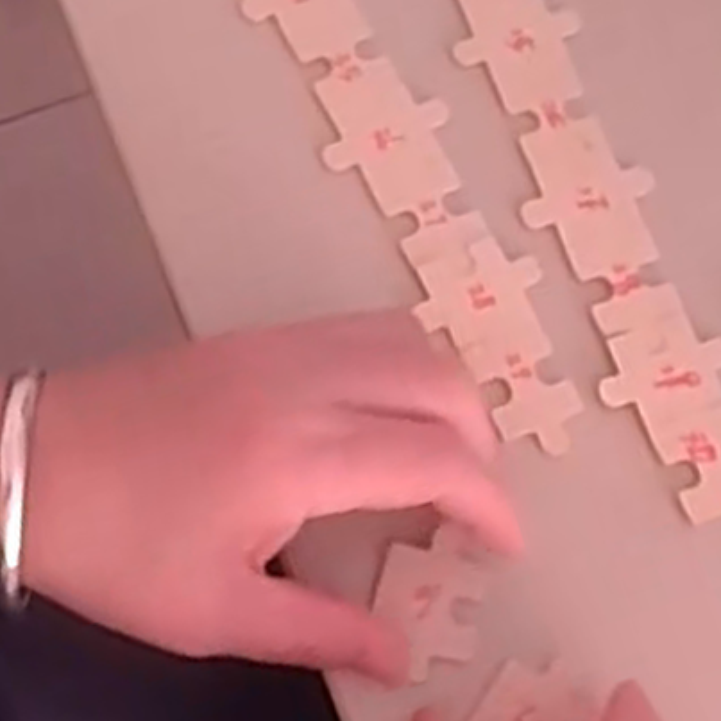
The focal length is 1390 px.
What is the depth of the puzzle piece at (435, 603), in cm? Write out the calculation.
Edge pixels: (443, 523), (442, 662)
Actual span ≈ 3.5 cm
Span in pixels = √((443 - 442)² + (662 - 523)²) = 139 px
Depth = focal length · actual span / span in pixels = 1390 · 3.5 / 139 = 35.0 cm
